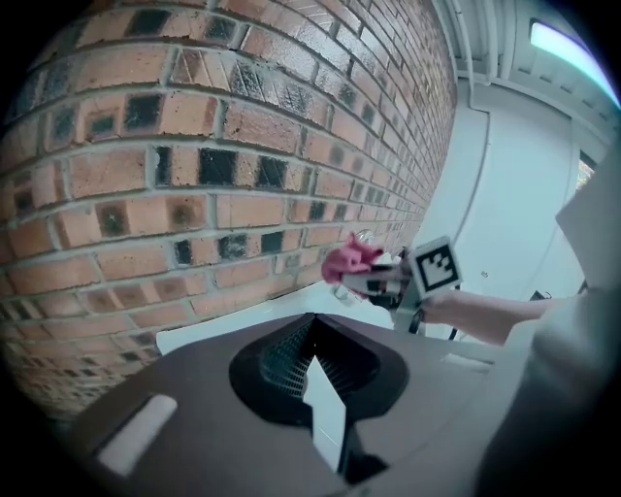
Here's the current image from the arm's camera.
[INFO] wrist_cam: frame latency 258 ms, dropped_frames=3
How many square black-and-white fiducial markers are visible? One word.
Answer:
One
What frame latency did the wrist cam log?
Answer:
258 ms
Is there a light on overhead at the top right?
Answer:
Yes, a bright strip light.
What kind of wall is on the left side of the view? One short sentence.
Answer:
It's an exposed brick wall with reddish-orange and dark patches.
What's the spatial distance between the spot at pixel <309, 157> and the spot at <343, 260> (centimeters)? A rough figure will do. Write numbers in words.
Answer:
nineteen centimetres
